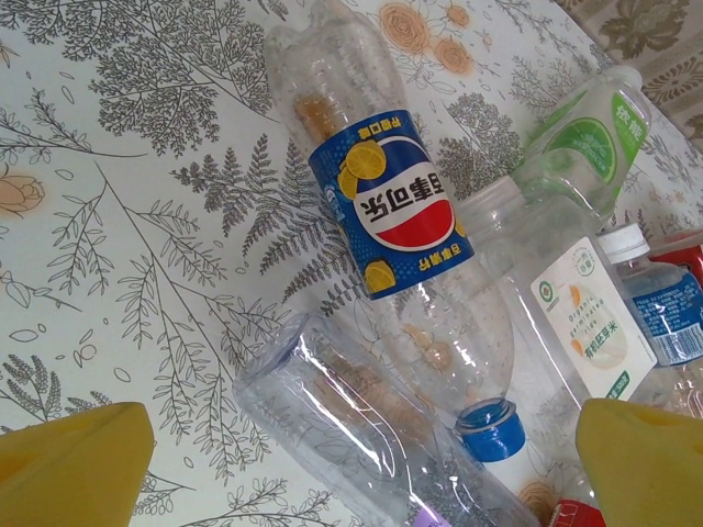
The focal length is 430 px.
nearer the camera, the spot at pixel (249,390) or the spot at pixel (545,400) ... The spot at pixel (249,390).
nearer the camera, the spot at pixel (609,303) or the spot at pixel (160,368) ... The spot at pixel (160,368).
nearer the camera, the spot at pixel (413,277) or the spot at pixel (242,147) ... The spot at pixel (413,277).
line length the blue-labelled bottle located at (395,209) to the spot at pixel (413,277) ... 0.031 m.
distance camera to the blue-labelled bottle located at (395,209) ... 0.190 m.
